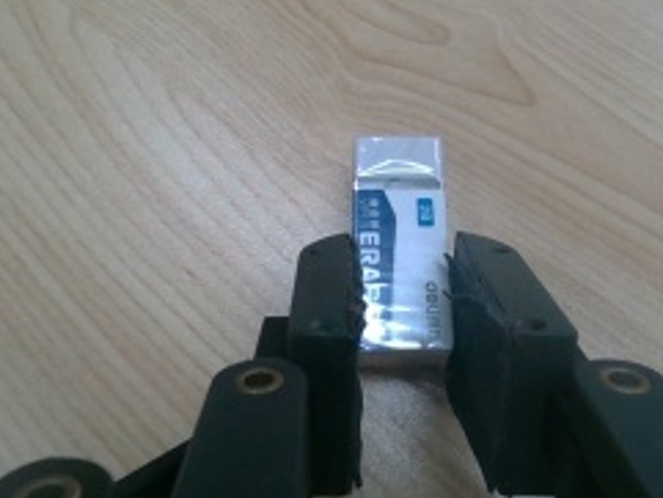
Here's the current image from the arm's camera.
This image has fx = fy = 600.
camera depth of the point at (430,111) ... 13.3 centimeters
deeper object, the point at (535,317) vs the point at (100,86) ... The point at (100,86)
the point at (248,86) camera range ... 13.8 centimeters
